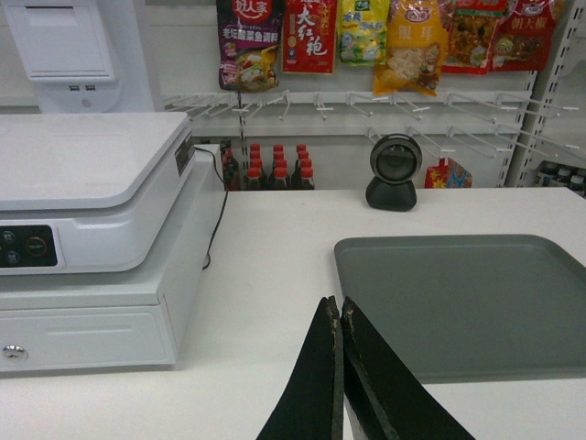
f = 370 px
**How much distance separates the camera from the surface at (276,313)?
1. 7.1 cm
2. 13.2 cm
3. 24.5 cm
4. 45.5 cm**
4.

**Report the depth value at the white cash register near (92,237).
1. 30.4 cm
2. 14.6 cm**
1.

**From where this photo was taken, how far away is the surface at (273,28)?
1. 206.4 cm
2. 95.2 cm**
2.

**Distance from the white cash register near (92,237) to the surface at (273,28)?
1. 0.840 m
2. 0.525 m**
1.

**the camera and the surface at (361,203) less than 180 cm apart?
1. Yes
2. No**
1.

